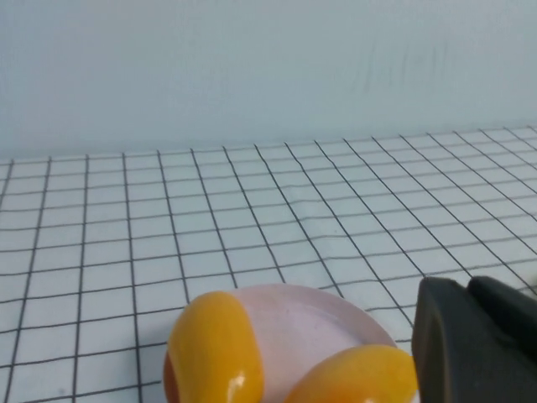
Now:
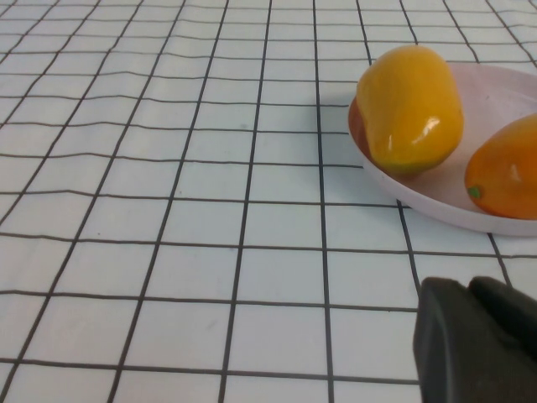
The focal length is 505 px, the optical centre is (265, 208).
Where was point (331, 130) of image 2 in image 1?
[152, 380]
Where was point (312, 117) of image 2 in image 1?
[132, 366]
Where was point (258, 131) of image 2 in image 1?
[76, 395]
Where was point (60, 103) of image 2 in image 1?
out of view
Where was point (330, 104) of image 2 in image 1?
[149, 343]
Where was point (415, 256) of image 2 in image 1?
out of view
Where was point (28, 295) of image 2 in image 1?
out of view
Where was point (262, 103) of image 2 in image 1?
[80, 355]
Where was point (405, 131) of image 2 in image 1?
out of view
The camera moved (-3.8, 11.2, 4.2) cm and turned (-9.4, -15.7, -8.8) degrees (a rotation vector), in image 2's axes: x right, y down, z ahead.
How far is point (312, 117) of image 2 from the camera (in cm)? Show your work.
Match in image 1: (132, 366)
Lens distortion: small
With the camera's turn undone = (132, 366) rotated by (9.4, 15.7, 8.8) degrees = (260, 264)
Disparity in y = 264 - 117 = 147 px
Pixels from centre = 264 - 208 = 56 px
Depth = (focal length * move down - pixels from centre * move ahead) / disparity = (505 * 11.2 - 56 * 4.2) / 147 = (5656 - 235.2) / 147 = 5420.8 / 147 = 36.9 cm
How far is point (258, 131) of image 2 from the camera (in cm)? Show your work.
Match in image 1: (76, 395)
Lens distortion: small
With the camera's turn undone = (76, 395) rotated by (9.4, 15.7, 8.8) degrees = (209, 279)
Disparity in y = 279 - 131 = 148 px
Pixels from centre = 279 - 208 = 71 px
Depth = (focal length * move down - pixels from centre * move ahead) / disparity = (505 * 11.2 - 71 * 4.2) / 148 = (5656 - 298.2) / 148 = 5357.8 / 148 = 36.2 cm
